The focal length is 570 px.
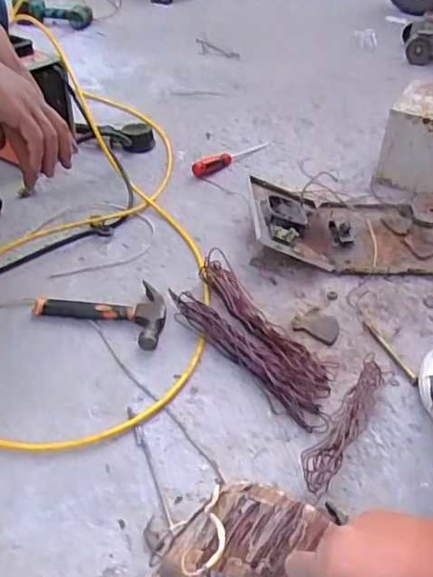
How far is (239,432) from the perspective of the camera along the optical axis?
729 mm

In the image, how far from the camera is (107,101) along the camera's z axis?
58.10 inches

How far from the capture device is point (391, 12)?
7.824 ft

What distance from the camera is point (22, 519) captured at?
2.056ft

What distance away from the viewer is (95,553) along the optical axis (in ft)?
1.971

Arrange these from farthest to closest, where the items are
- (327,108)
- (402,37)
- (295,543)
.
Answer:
(402,37) → (327,108) → (295,543)

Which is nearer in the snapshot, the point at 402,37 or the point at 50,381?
the point at 50,381

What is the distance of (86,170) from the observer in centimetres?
122.6

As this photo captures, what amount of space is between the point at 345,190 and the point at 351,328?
1.455ft

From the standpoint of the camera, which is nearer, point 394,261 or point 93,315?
point 93,315

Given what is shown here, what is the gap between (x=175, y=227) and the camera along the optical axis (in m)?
1.089

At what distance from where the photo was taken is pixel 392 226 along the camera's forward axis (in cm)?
111.2

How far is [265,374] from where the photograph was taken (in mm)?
781

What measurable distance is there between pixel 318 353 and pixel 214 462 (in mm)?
252

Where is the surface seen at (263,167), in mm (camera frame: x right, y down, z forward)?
(106, -268, 1306)

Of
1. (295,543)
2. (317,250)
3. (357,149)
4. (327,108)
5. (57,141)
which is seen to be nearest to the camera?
(295,543)

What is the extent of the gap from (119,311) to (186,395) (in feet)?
0.577

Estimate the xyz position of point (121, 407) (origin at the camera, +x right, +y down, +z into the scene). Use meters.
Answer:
(-0.123, 0.156, 0.746)

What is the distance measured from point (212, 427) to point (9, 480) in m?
0.247

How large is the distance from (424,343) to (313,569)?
56.3cm

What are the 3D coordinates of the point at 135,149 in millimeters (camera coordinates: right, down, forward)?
(-174, -299, 1285)

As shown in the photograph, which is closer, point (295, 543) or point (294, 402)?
point (295, 543)

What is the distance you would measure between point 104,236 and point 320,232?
0.405m
